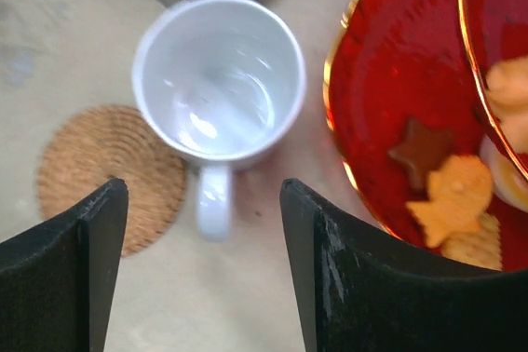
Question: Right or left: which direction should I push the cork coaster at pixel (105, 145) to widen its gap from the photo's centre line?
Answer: left

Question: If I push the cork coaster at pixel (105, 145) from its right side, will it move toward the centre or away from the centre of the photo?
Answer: away from the centre

